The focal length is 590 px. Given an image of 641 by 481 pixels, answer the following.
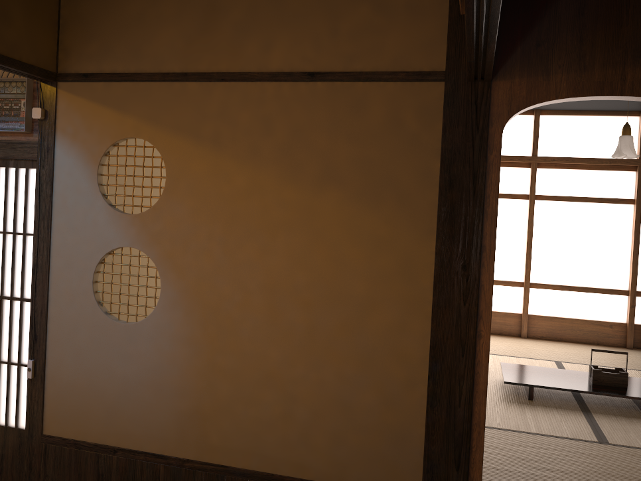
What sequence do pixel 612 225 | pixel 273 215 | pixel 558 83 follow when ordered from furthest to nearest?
pixel 612 225 → pixel 273 215 → pixel 558 83

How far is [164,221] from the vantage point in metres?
3.16

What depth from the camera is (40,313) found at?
3.37 meters

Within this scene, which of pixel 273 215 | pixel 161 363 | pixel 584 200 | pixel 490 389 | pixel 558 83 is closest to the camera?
pixel 558 83

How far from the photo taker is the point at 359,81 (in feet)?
9.36

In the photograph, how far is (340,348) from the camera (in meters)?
2.94

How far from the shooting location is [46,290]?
3353mm

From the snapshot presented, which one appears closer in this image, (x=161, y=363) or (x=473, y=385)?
(x=473, y=385)

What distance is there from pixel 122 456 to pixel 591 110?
5.81 m

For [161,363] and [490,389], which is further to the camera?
[490,389]

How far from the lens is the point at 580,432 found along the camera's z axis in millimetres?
3867

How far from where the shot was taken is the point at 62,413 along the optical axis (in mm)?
3368

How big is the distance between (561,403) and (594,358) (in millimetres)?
1732

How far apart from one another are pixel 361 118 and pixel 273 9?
2.40ft

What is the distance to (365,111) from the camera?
2.86m

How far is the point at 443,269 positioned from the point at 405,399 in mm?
662

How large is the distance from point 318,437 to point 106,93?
2.16 m

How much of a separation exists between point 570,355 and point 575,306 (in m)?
4.93

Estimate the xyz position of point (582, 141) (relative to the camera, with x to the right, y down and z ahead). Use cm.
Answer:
(473, -178, 1051)

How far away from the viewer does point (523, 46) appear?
2.66 m

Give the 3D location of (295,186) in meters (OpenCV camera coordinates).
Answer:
(-0.13, -0.28, 2.96)

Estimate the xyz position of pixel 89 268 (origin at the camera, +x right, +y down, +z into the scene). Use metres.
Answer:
(-1.29, 0.15, 3.29)
